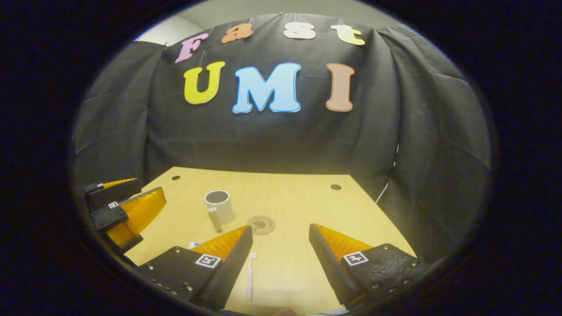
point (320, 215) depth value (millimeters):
435
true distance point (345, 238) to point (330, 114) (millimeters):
648
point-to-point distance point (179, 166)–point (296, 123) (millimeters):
798
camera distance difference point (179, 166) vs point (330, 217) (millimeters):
334
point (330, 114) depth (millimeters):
623
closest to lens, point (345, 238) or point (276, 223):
point (345, 238)
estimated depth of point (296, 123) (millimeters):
656
